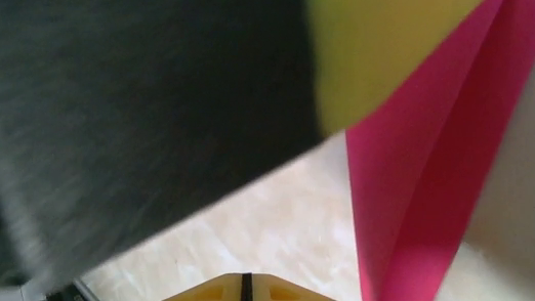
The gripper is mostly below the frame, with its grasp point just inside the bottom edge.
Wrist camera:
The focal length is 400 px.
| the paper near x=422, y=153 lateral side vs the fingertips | Right |
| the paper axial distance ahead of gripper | 18mm |
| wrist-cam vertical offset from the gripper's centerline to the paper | Up: 28mm |
